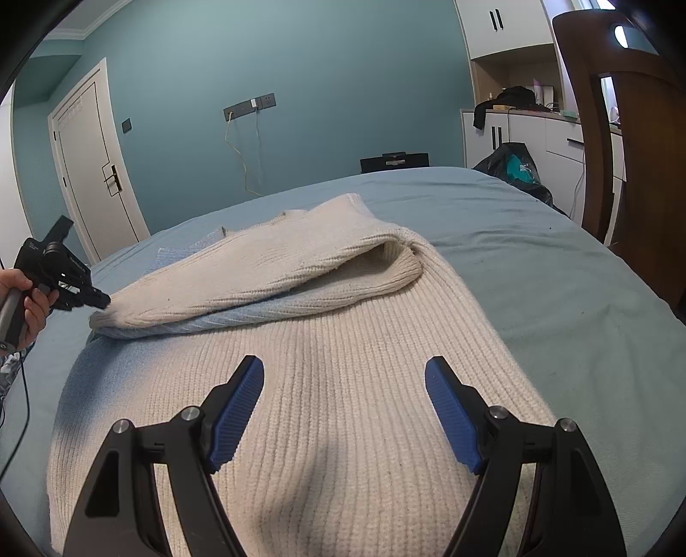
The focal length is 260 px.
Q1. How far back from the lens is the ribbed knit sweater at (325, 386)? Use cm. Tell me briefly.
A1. Roughly 14.7 cm.

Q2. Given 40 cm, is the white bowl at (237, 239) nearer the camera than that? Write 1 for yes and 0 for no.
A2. I can't find the white bowl in this picture.

